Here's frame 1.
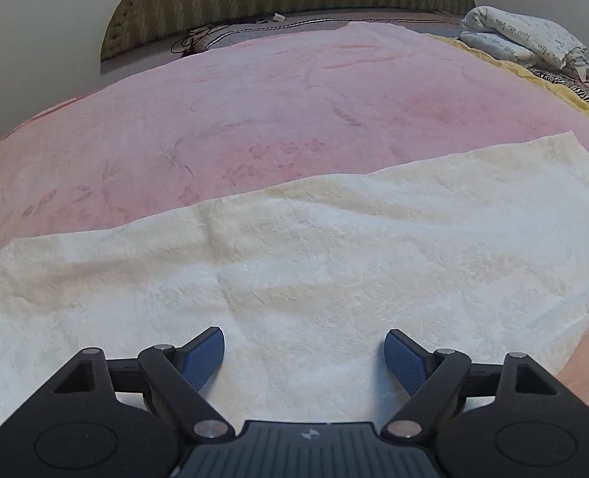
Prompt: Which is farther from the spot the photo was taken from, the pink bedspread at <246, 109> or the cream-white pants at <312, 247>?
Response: pink bedspread

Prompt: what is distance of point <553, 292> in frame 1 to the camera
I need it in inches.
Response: 6.1

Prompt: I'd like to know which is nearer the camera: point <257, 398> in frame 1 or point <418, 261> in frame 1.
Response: point <257, 398> in frame 1

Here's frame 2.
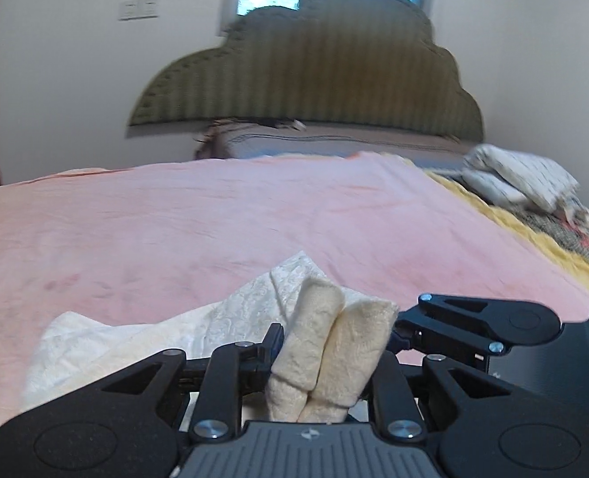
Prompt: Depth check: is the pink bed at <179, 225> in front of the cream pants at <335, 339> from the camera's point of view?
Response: no

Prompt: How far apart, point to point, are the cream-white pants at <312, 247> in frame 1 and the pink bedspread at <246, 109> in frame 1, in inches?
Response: 9.8

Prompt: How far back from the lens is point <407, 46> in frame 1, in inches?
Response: 22.8

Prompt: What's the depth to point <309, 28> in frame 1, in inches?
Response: 37.8

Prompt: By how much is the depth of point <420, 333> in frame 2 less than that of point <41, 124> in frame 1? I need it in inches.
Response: 13.0

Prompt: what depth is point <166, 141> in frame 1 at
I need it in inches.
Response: 13.3

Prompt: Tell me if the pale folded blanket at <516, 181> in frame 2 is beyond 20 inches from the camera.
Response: yes

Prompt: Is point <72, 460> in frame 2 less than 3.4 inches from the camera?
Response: yes

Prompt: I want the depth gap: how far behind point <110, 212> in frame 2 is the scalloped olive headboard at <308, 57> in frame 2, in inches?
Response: 35.1

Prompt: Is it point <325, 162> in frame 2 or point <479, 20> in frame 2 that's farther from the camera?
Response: point <479, 20> in frame 2

